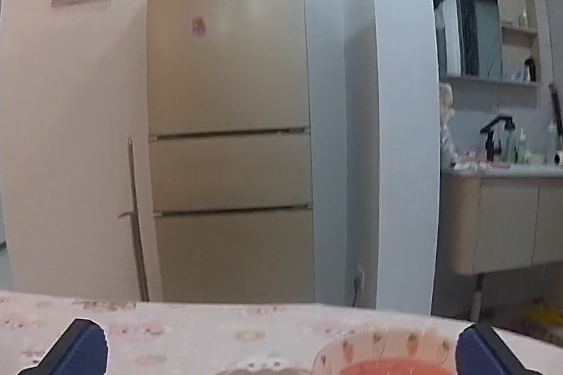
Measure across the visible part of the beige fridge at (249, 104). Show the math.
Physical size ≈ 51.5 cm
Edge pixels: (148, 107), (308, 103)
Apparent size = sqrt((308 - 148)^2 + (107 - 103)^2) = 160 px
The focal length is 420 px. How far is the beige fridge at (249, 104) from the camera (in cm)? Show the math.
Depth = focal length * physical size / apparent size = 420 * 51.5 / 160 = 135.2 cm
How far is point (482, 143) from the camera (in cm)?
187.7
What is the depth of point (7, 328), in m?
0.43
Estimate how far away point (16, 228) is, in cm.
176.2
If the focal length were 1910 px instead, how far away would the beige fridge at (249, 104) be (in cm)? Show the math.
Depth = focal length * physical size / apparent size = 1910 * 51.5 / 160 = 614.8 cm
